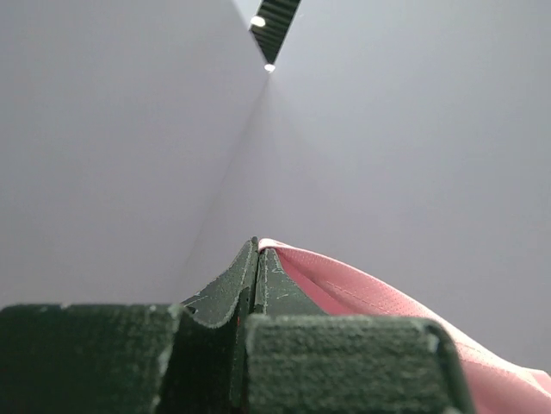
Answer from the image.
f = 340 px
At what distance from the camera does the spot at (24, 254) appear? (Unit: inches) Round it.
18
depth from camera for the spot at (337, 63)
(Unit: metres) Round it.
0.71
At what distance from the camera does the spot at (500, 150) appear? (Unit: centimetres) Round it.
60
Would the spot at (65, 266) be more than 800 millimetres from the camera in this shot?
No.
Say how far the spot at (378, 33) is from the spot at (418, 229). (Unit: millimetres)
410
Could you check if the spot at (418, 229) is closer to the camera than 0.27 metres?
No.
